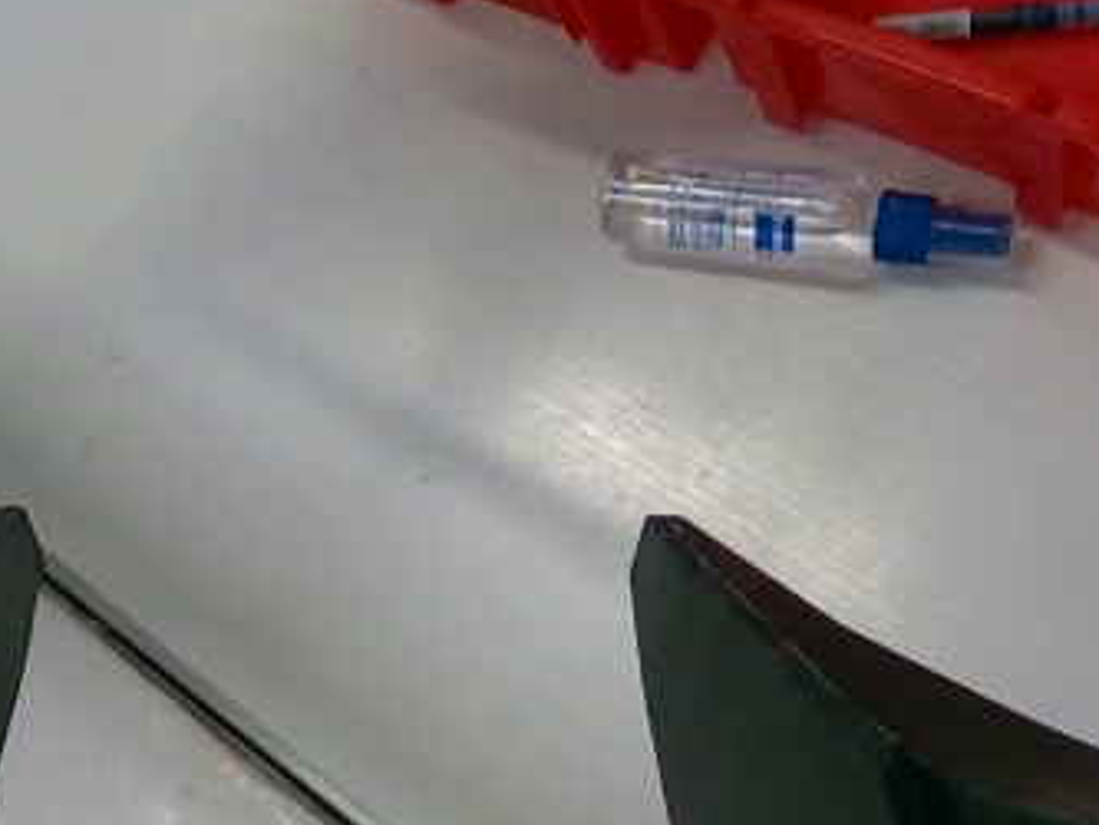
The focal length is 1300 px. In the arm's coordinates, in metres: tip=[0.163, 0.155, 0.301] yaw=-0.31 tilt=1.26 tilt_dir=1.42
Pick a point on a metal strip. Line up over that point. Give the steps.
Metal strip: pixel (120, 631)
Spot straight below the gripper: (804, 732)
Gap right in the picture ≈ -0.259 m
Gap up in the picture ≈ 0.049 m
Picture right, in the arm's axes = (cos(yaw), sin(yaw)) = (cos(-0.31), sin(-0.31)) = (0.952, -0.305)
Picture up, in the arm's axes = (-sin(yaw), cos(yaw)) = (0.305, 0.952)
Move = gap right * picture right + gap up * picture up = -0.259 * (0.952, -0.305) + 0.049 * (0.305, 0.952) = (-0.232, 0.126) m
Target = tip + move = (0.163, 0.155) + (-0.232, 0.126) = (-0.069, 0.281) m
Length of the move = sqrt((-0.232)^2 + 0.126^2) = 0.264 m
Lined up already (within 0.02 m)? 0.264 >= 0.02, so no
